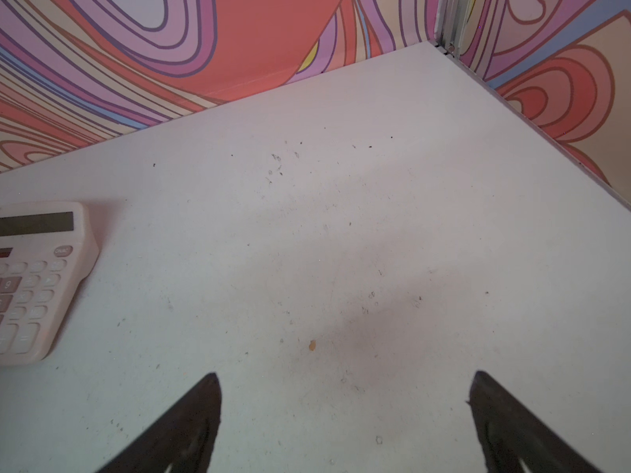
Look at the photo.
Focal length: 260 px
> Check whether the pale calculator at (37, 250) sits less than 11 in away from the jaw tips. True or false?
False.
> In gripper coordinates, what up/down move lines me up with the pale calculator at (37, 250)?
1.8 in down.
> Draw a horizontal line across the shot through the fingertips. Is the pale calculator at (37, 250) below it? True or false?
False.
